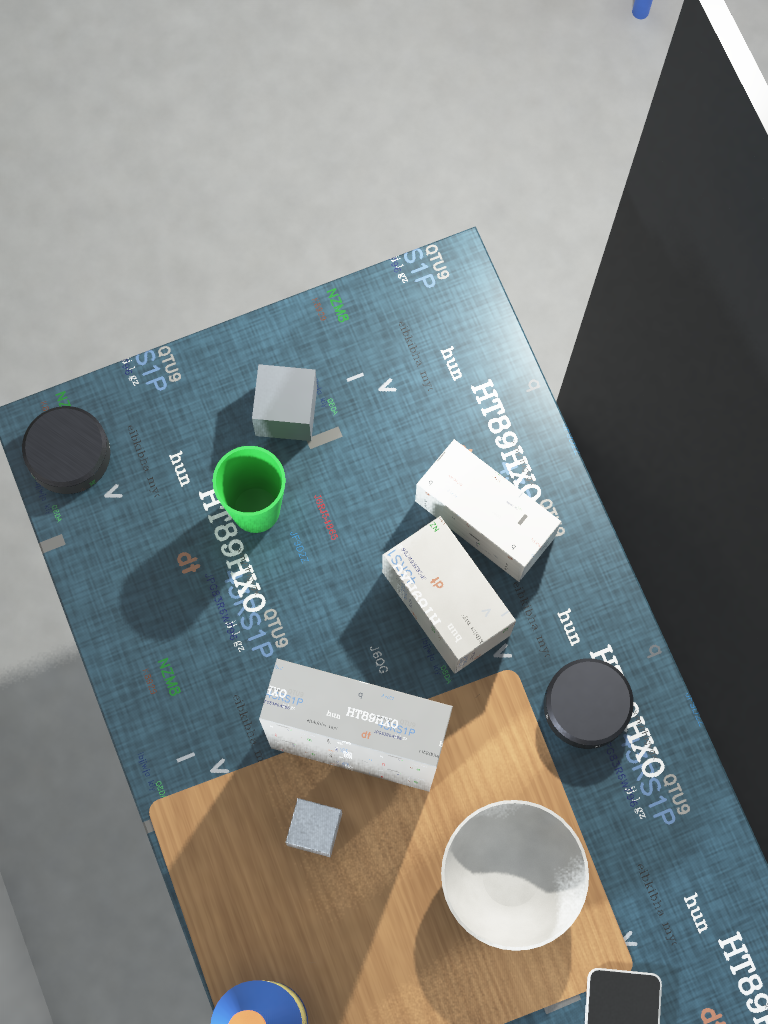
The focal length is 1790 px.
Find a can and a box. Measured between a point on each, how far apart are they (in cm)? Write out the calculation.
Can: pixel (66, 450), depth ≈ 178.8 cm
Box: pixel (486, 510), depth ≈ 174.3 cm
Difference across the image ≈ 42.2 cm
Depth difference = 178.8 - 174.3 = 4.5 cm
Distance = √(difference across the image² + depth difference²) = √(42.2² + 4.5²) = 42.4 cm
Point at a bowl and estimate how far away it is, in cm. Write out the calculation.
Location: (515, 875)
Edge pixels: (462, 822), (567, 927)
Size in the image = √((567 - 462)² + (927 - 822)²) = 148 px
Real size ≈ 13.7 cm
Distance from the camera = focal length · real size / size in the image = 1790 · 13.7 / 148 = 165.7 cm
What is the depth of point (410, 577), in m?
1.715
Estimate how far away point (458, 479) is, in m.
1.751
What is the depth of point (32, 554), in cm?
269.3
